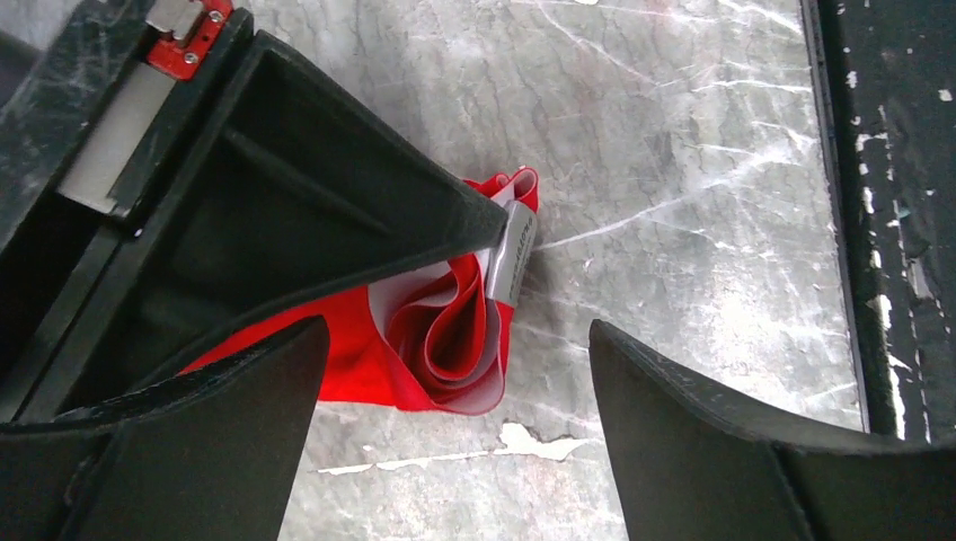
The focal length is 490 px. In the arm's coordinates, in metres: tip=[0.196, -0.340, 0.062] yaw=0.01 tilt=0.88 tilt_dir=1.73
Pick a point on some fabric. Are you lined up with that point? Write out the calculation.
Fabric: pixel (419, 335)
Going straight down, the gripper lands at: (461, 327)
Gap right in the picture ≈ -0.013 m
Gap up in the picture ≈ -0.003 m
Picture right, in the arm's axes = (cos(yaw), sin(yaw)) = (cos(0.01), sin(0.01)) = (1.000, 0.010)
Picture up, in the arm's axes = (-sin(yaw), cos(yaw)) = (-0.010, 1.000)
Move = gap right × picture right + gap up × picture up = -0.013 × (1.000, 0.010) + (-0.003) × (-0.010, 1.000) = (-0.013, -0.003) m
New position = tip + move = (0.196, -0.340) + (-0.013, -0.003) = (0.183, -0.343) m
Distance to move = √((-0.013)² + (-0.003)²) = 0.013 m
Lined up (within 0.02 m)? 0.013 < 0.02, so yes
